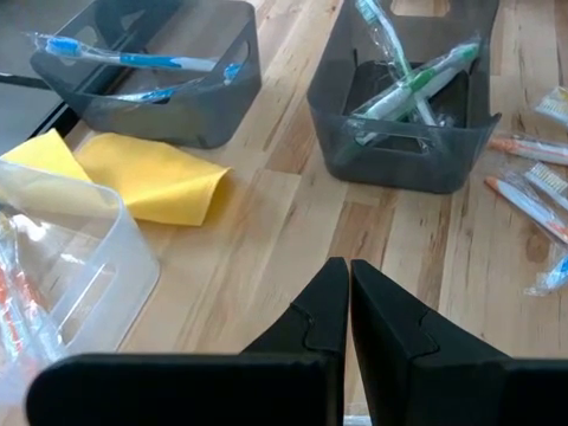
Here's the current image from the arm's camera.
is the spot at <198, 282> more distant from the lens than the spot at <150, 71>
[A] Yes
[B] No
B
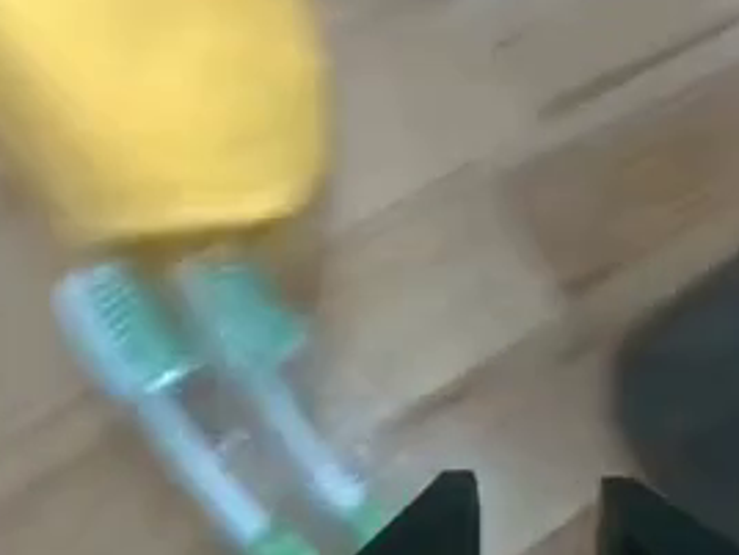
is the spot at <119, 117> more distant from the lens than the spot at <459, 106>
[A] Yes
[B] No
B
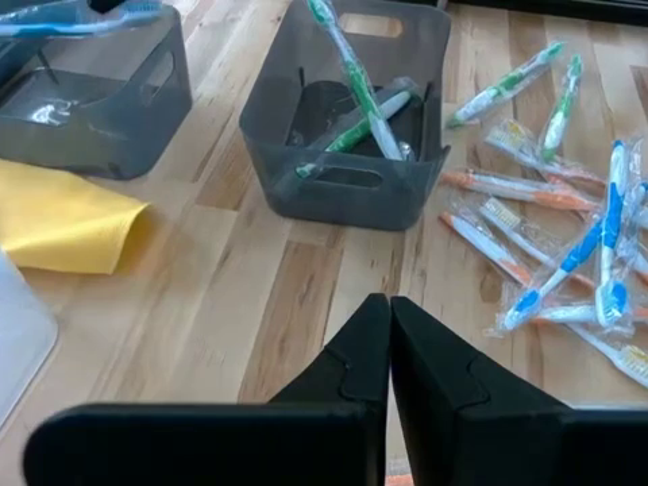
is the spot at <192, 135> more distant from the lens than the spot at <213, 321>
[A] Yes
[B] No
A
